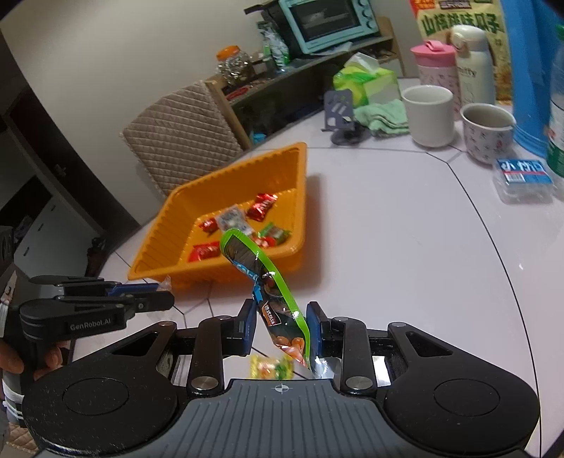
The extra depth of the orange tray near (x=169, y=218) over the green-edged dark snack packet near (x=268, y=282) is 30 centimetres.
The yellow-green candy near (x=271, y=368) lies at roughly 23 centimetres from the camera.
The estimated depth of point (x=284, y=30) from the camera is 88 centimetres.
Relative to the camera, point (x=317, y=106) is deeper than point (x=365, y=220) by 90 centimetres.
As for point (x=303, y=162) and point (x=409, y=260), the farther away is point (x=303, y=162).
The picture puts point (x=436, y=318) at a depth of 21 centimetres.
